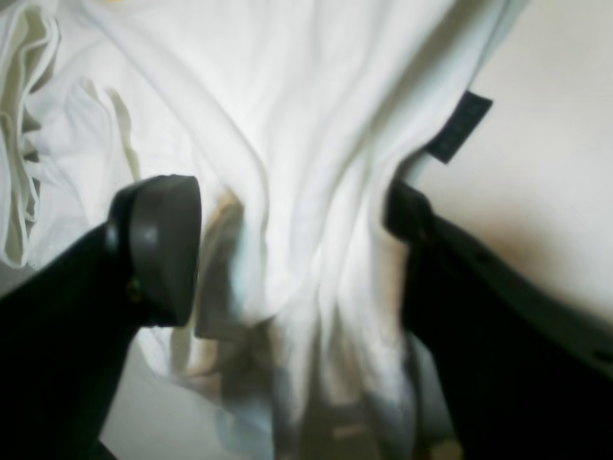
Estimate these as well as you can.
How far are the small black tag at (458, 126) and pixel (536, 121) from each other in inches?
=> 0.7 in
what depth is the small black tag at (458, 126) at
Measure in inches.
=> 3.6 in
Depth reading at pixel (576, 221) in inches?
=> 3.4 in
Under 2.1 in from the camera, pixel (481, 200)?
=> nope
